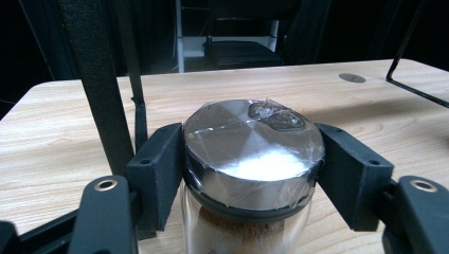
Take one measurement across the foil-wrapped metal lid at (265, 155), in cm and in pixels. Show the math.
Physical span ≈ 4.8 cm
Endpoints: (187, 155), (323, 155)
Span in pixels = 323 - 187 = 136 px
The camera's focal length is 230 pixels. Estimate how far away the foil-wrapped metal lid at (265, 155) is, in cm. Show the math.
Depth = focal length · physical span / span in pixels = 230 · 4.8 / 136 = 8.1 cm
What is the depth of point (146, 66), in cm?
201.0
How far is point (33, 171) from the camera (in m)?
0.247
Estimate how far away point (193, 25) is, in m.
1.667
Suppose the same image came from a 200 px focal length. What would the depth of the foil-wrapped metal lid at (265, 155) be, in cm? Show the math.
Depth = focal length · physical span / span in pixels = 200 · 4.8 / 136 = 7.1 cm
